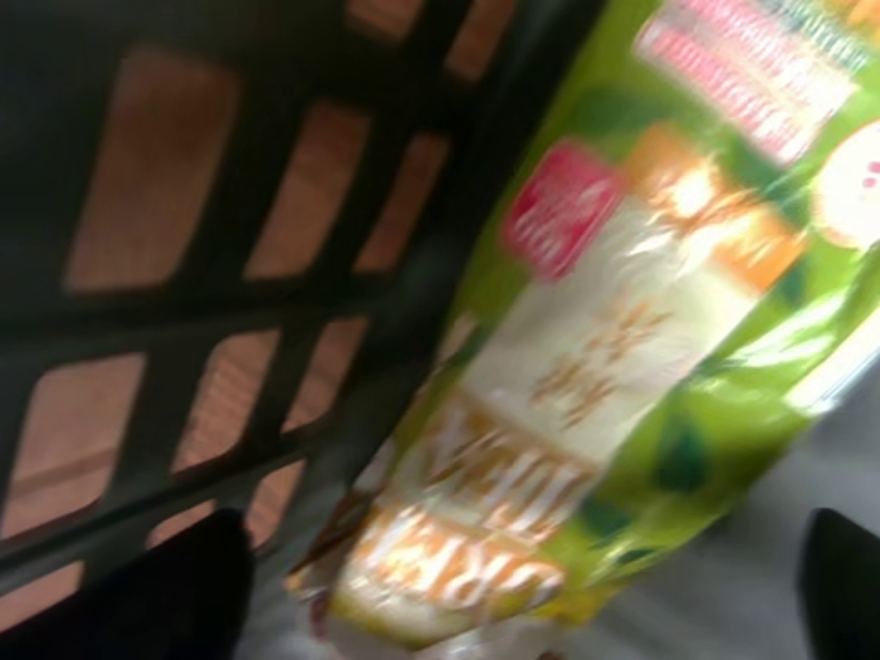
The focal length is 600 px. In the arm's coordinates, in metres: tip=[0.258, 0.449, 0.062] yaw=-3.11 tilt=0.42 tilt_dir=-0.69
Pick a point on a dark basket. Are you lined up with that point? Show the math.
Dark basket: pixel (200, 275)
Spot straight below the gripper: (509, 542)
Error right in the image ≈ -0.030 m
Error up in the image ≈ 0.044 m
Image right, in the arm's axes = (cos(yaw), sin(yaw)) = (cos(-3.11), sin(-3.11)) = (-1.000, -0.032)
Image up, in the arm's axes = (-sin(yaw), cos(yaw)) = (0.032, -1.000)
Move = error right × image right + error up × image up = -0.030 × (-1.000, -0.032) + 0.044 × (0.032, -1.000) = (0.031, -0.043) m
Goal = tip + move = (0.258, 0.449) + (0.031, -0.043) = (0.289, 0.406) m
Length of the move = √(0.031² + (-0.043)²) = 0.053 m
Lined up (within 0.02 m)? 0.053 ≥ 0.02, so no
